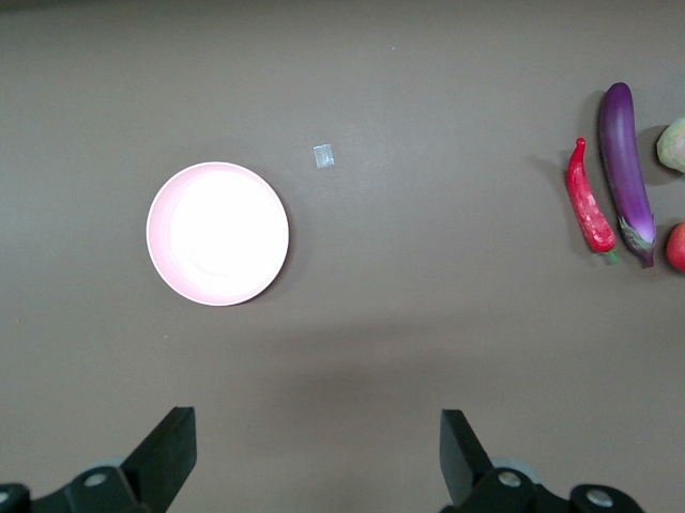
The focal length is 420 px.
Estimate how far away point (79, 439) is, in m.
0.618
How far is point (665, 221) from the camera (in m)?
0.577
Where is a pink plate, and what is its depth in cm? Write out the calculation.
Pixel: (217, 221)
Edge pixels: (217, 162), (217, 305)
Span in pixels = 305 − 162 = 143 px
Actual span ≈ 19.5 cm
Depth = focal length × actual span ÷ span in pixels = 420 × 19.5 ÷ 143 = 57.3 cm
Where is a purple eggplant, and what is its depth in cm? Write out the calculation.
Pixel: (617, 117)
Edge pixels: (610, 87), (641, 261)
Span in pixels = √((641 − 610)² + (261 − 87)²) = 177 px
Actual span ≈ 23.7 cm
Depth = focal length × actual span ÷ span in pixels = 420 × 23.7 ÷ 177 = 56.2 cm
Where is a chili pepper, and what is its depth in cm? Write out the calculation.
Pixel: (597, 232)
Edge pixels: (572, 153), (603, 252)
Span in pixels = √((603 − 572)² + (252 − 153)²) = 104 px
Actual span ≈ 14.0 cm
Depth = focal length × actual span ÷ span in pixels = 420 × 14.0 ÷ 104 = 56.5 cm
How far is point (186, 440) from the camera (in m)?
0.143
